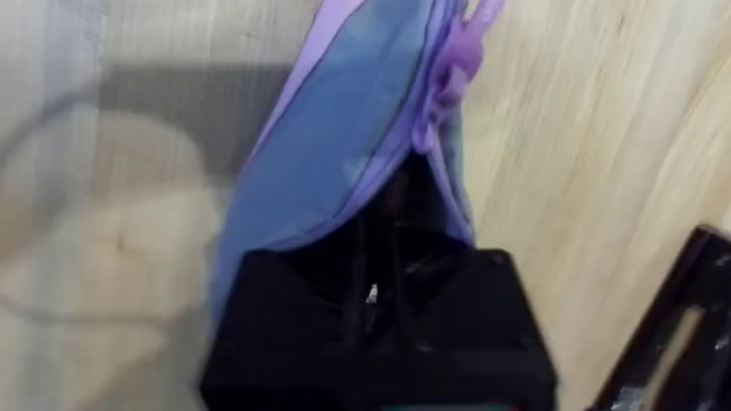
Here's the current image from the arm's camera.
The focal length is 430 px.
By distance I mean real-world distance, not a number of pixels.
the spot at pixel <493, 190> → the spot at pixel <580, 371> length: 19 cm
the spot at pixel <715, 247> range from camera: 33 cm
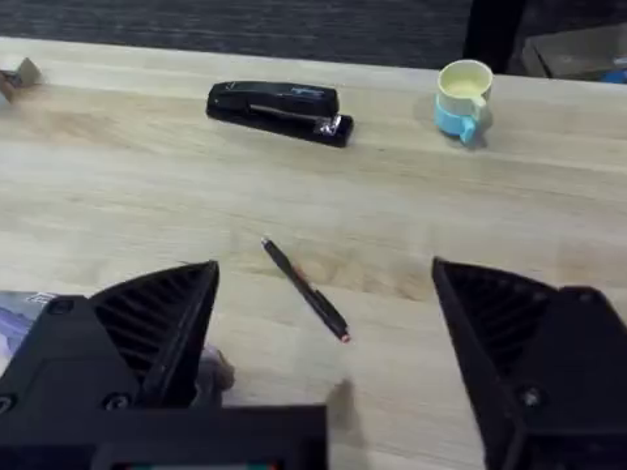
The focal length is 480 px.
the spot at pixel <316, 362> → the spot at pixel <316, 71> length: 38 cm
the spot at pixel <384, 60> range from camera: 185 cm
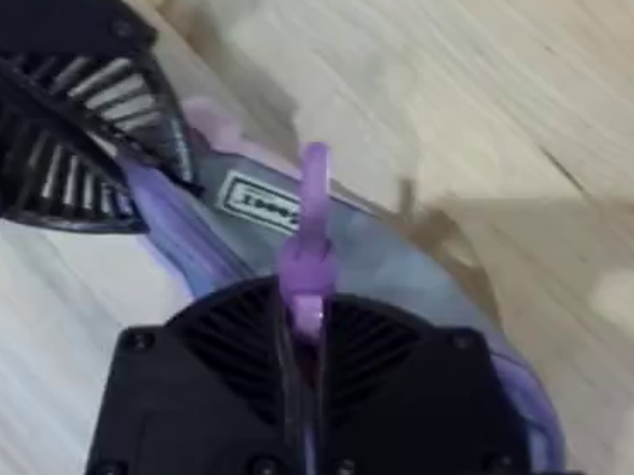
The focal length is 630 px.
the spot at pixel <19, 140> → the spot at pixel <629, 426> length: 29 cm
the spot at pixel <470, 69> range from camera: 31 cm
